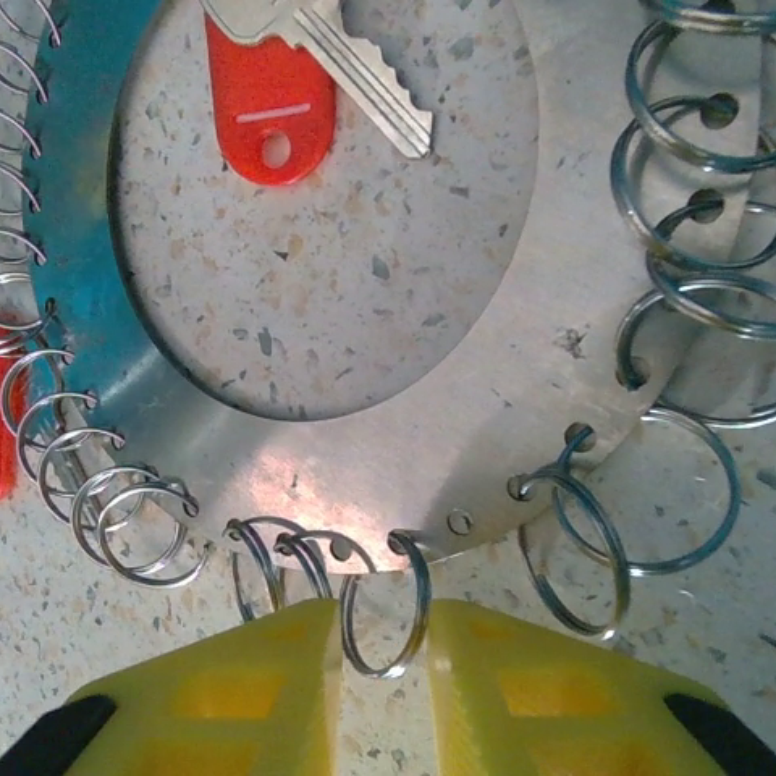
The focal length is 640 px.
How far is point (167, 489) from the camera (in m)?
0.127
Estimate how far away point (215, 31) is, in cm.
11.0
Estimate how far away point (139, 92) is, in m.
0.125
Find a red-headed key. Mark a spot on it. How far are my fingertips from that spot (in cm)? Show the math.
Where the fingertips would meet: at (383, 629), depth ≈ 9.3 cm
Red-headed key: at (272, 102), depth ≈ 10.7 cm
Ahead = object depth - fingertip depth = 10.7 - 9.3 = 1.4 cm
Right of the fingertips ≈ -1.9 cm
Down from the fingertips ≈ -8.4 cm
Straight-line distance = sqrt(ahead^2 + right^2 + down^2) = sqrt(1.4^2 + (-1.9)^2 + (-8.4)^2) = 8.7 cm
